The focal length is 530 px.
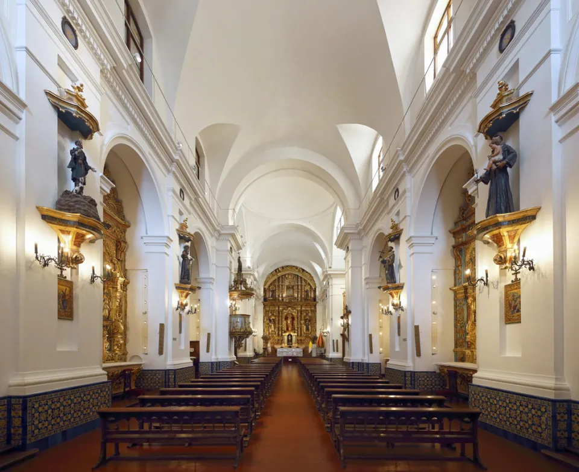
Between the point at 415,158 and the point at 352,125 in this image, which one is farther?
the point at 352,125

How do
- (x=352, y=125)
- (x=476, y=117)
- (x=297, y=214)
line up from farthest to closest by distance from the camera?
(x=297, y=214), (x=352, y=125), (x=476, y=117)

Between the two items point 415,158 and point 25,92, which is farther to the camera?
point 415,158

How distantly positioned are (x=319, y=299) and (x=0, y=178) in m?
37.6

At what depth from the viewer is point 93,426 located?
7.21 meters

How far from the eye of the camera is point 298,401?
40.6 ft

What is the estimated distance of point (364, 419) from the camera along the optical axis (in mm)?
5777

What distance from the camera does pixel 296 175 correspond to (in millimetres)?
21641

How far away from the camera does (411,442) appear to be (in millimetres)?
5699

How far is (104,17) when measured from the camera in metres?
7.46

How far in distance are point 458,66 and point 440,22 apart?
10.1 feet

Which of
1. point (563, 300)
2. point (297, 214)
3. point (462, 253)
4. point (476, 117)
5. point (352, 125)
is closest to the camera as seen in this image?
point (563, 300)

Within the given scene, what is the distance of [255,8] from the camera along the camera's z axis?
1182cm

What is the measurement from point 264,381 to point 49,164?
23.8ft

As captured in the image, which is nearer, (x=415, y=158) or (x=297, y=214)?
(x=415, y=158)

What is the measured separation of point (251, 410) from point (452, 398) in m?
4.90

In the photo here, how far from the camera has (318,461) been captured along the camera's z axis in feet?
19.5

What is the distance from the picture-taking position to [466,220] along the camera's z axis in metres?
11.2

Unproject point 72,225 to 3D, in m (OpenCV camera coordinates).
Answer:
(-2.48, -0.12, 6.11)

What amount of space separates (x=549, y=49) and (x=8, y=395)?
6.51m

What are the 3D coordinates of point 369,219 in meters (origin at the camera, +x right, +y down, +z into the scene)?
(2.62, -0.53, 17.52)

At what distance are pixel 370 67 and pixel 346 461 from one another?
952 centimetres

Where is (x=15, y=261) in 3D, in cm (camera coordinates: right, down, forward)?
(-278, 26, 542)
